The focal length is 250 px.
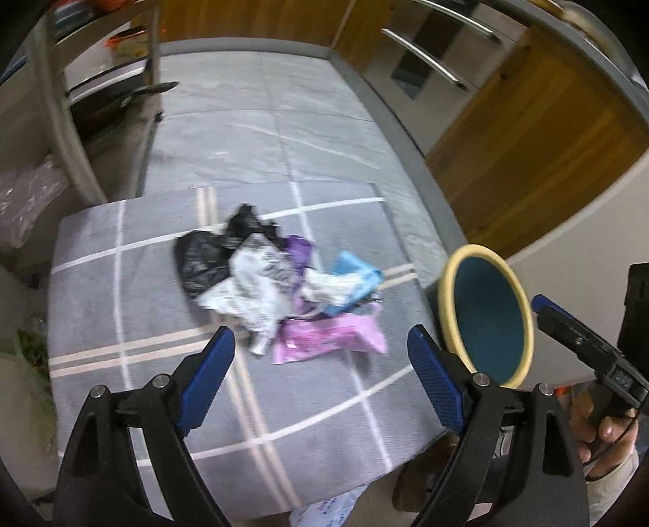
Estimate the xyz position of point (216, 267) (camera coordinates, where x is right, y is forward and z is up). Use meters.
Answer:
(-0.096, 0.215, -0.001)

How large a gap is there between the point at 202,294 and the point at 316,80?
1.237m

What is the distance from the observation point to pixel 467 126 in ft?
1.763

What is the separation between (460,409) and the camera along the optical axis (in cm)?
5.9

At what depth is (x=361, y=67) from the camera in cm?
91.9

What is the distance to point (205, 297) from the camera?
0.649ft

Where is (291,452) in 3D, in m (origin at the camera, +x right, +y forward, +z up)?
(-0.031, 0.204, -0.192)

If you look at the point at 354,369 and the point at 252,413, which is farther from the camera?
the point at 354,369

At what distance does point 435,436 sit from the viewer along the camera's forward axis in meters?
0.249

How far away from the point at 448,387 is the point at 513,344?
0.459 m

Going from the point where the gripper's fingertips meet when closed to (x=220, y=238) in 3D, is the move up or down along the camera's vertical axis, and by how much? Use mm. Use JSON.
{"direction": "up", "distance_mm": 61}

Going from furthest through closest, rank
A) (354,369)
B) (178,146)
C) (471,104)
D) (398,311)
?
(178,146) > (471,104) > (398,311) > (354,369)

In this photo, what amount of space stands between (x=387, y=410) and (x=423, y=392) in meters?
0.058

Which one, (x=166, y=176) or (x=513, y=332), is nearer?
(x=513, y=332)

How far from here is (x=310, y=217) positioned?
1.081 feet

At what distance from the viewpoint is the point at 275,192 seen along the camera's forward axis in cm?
32.9

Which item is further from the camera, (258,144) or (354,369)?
(258,144)

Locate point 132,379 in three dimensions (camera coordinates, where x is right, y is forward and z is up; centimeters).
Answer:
(-19.4, 18.3, -11.7)

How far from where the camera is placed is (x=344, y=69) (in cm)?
104.8

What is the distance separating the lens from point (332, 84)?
3.327 feet

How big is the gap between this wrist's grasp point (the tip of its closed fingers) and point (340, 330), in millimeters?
104

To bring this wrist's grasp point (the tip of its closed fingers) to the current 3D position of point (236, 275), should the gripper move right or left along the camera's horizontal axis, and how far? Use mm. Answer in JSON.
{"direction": "left", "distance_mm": 73}

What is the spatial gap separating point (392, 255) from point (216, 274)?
23.7 cm

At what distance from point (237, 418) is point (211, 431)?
32 mm

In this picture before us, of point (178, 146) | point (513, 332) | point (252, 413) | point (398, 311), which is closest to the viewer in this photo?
point (252, 413)

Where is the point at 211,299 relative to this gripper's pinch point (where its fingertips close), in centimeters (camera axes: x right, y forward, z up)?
(-9.4, 6.8, 0.6)

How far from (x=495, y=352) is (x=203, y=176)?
31.57 inches
